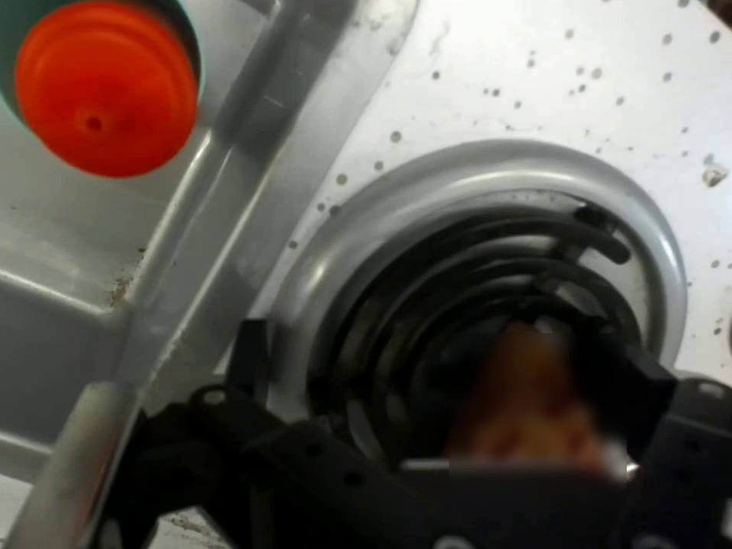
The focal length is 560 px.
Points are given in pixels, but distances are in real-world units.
Please determine how far apart the point at (326, 275) and the point at (606, 174) are. -> 0.084 meters
Estimate depth: the point at (606, 174). -> 0.163 meters
From the point at (502, 165), how far is the point at (669, 448)? -> 0.084 meters
